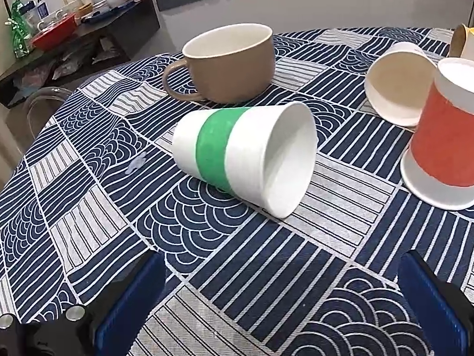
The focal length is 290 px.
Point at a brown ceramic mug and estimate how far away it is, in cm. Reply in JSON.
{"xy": [229, 64], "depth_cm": 26.0}
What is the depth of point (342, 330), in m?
0.143
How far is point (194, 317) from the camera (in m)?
0.156
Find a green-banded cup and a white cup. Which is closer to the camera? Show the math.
Green-banded cup: at (244, 158), depth ≈ 16.5 cm
White cup: at (398, 87), depth ≈ 25.2 cm
Comparison: 16.5 < 25.2
Closer: green-banded cup
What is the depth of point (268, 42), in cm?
27.3
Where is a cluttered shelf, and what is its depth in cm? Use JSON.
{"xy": [76, 39], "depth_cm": 62.0}
